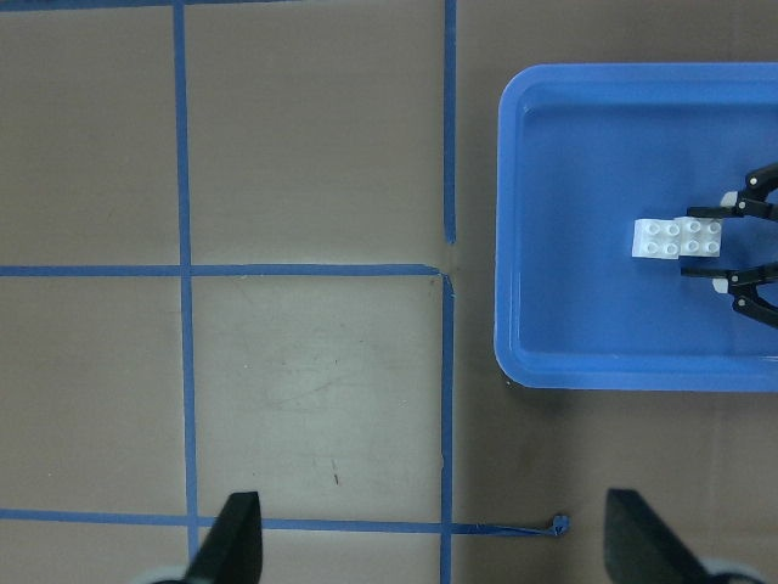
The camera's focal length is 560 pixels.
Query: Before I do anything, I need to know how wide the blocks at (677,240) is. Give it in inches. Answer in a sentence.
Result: Side to side, the width of the blocks at (677,240) is about 1.3 inches.
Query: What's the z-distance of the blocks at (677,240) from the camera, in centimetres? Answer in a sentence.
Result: From the viewpoint of this photo, the blocks at (677,240) is 47.2 centimetres away.
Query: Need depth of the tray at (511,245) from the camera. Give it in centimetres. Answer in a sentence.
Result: Seen from the camera, the tray at (511,245) lies at a depth of 47.1 centimetres.
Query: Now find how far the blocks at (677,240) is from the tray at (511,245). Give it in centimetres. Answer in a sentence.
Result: The estimated distance from the blocks at (677,240) to the tray at (511,245) is 14.0 centimetres.
